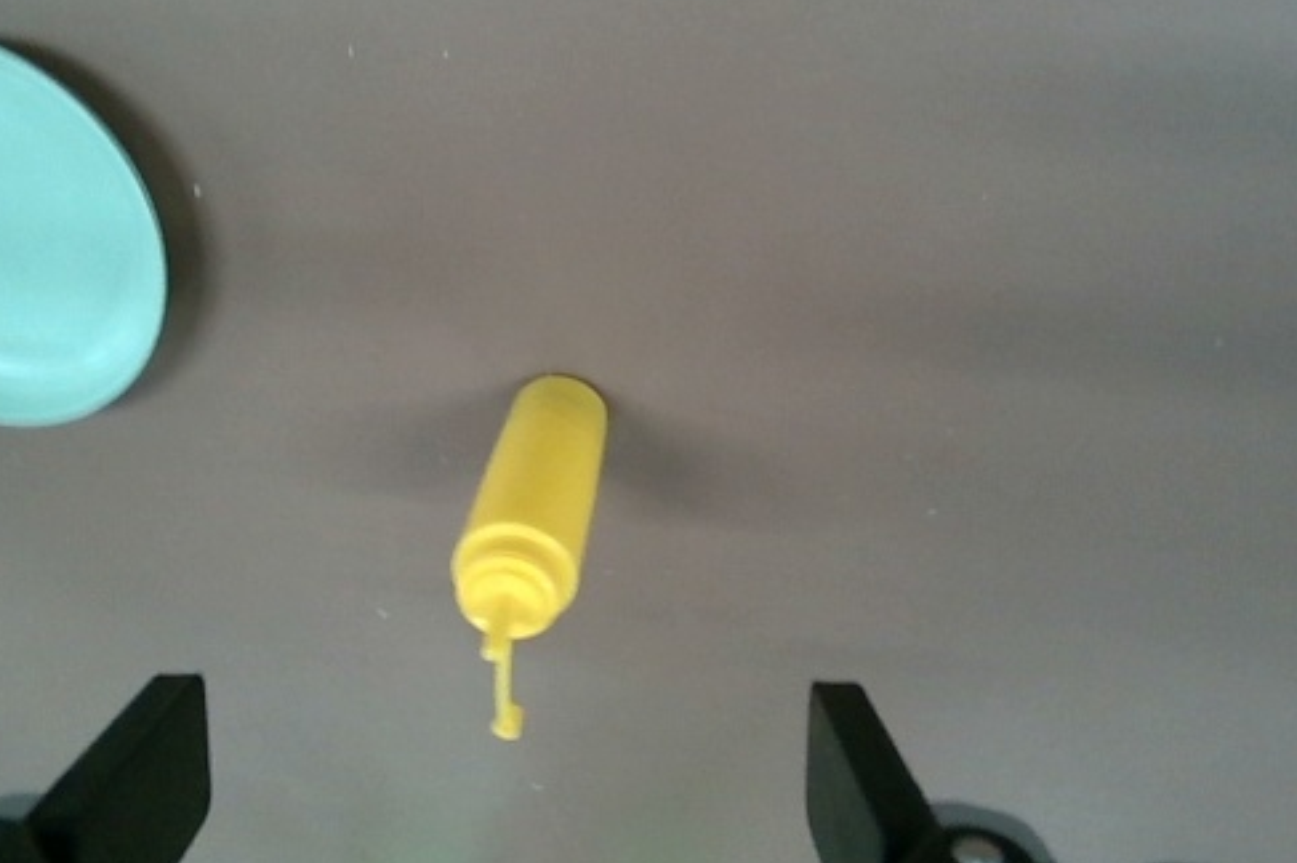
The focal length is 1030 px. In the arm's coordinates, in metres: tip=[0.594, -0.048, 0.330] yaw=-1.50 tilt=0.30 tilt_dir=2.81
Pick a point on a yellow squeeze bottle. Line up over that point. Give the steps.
Yellow squeeze bottle: at (520, 544)
Spot straight below the gripper: (638, 186)
Gap right in the image ≈ -0.035 m
Gap up in the image ≈ -0.105 m
Image right, in the arm's axes = (cos(yaw), sin(yaw)) = (cos(-1.50), sin(-1.50)) = (0.071, -0.997)
Image up, in the arm's axes = (-sin(yaw), cos(yaw)) = (0.997, 0.071)
Move = gap right × image right + gap up × image up = -0.035 × (0.071, -0.997) + (-0.105) × (0.997, 0.071) = (-0.107, 0.027) m
Target = tip + move = (0.594, -0.048) + (-0.107, 0.027) = (0.487, -0.021) m
Distance to move = √((-0.107)² + 0.027²) = 0.110 m
Lined up already (within 0.02 m)? 0.110 ≥ 0.02, so no
